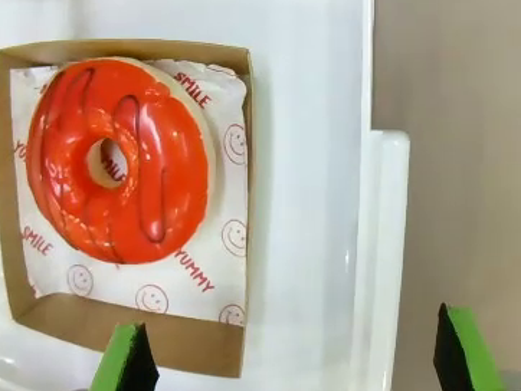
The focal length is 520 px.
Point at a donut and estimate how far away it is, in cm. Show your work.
Location: (133, 220)
Edge pixels: (120, 58), (120, 263)
Span in the image = 263 − 58 = 205 px
True span ≈ 9.0 cm
Depth = focal length × true span / span in the image = 520 × 9.0 / 205 = 22.8 cm
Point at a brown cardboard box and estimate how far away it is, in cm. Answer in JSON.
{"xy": [203, 347], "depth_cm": 23.9}
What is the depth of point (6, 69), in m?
0.231
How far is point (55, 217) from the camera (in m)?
0.226
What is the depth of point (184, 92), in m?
0.215
